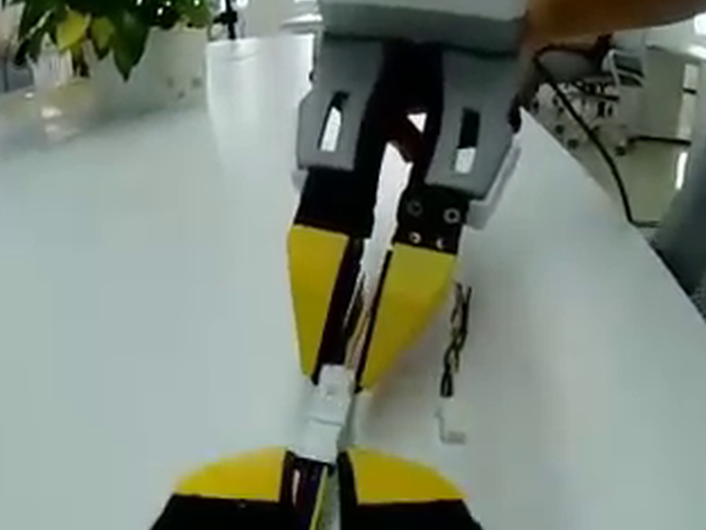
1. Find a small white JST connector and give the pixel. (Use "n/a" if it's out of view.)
column 328, row 409
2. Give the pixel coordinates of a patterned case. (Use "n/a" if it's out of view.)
n/a
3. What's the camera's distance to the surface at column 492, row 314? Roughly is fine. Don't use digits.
Nine inches
